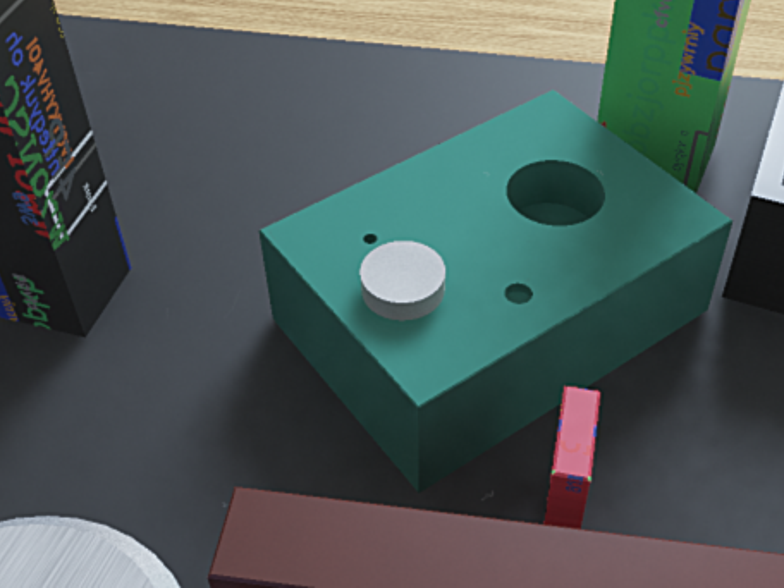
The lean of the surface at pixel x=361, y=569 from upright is 90°.
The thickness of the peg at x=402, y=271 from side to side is 3 cm.
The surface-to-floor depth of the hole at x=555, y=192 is 2 cm.
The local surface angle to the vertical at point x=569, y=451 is 90°.
